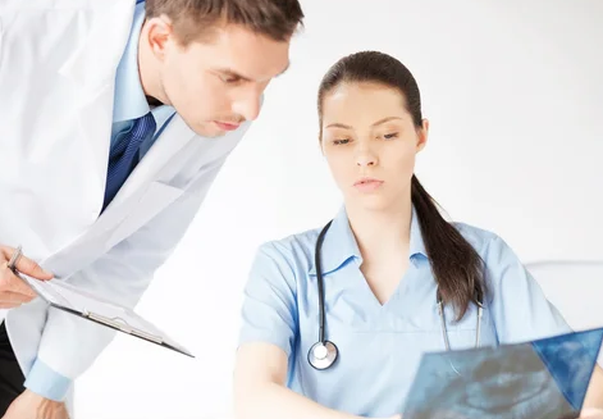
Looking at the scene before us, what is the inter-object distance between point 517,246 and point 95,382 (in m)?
1.64

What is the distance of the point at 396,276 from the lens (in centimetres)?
149

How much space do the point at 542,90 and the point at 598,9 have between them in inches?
16.2

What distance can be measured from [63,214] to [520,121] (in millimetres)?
2281

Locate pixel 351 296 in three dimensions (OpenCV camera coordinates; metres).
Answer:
(0.08, 0.14, 1.44)

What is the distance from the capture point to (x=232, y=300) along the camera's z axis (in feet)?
10.9

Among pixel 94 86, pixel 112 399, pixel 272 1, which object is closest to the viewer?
pixel 272 1

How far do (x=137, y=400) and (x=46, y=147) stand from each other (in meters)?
2.04

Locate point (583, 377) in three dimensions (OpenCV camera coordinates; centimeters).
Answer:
(30, 18, 96)

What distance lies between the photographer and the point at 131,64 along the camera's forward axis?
4.66 ft

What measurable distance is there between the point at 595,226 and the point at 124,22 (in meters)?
2.48

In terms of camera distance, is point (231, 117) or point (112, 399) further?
point (112, 399)

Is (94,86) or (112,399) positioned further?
(112,399)

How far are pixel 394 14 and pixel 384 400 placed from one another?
2.23 metres

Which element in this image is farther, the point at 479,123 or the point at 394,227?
the point at 479,123

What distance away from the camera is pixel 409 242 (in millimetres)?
1510

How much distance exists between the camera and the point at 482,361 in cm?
87

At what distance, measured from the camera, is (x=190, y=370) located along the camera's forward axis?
335 cm

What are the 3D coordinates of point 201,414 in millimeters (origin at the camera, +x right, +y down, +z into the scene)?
(-365, 748, 3320)

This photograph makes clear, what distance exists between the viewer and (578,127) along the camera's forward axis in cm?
344

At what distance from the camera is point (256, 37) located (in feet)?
3.94

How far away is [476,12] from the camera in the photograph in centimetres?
340

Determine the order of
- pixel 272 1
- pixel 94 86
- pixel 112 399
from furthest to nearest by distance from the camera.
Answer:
pixel 112 399 → pixel 94 86 → pixel 272 1
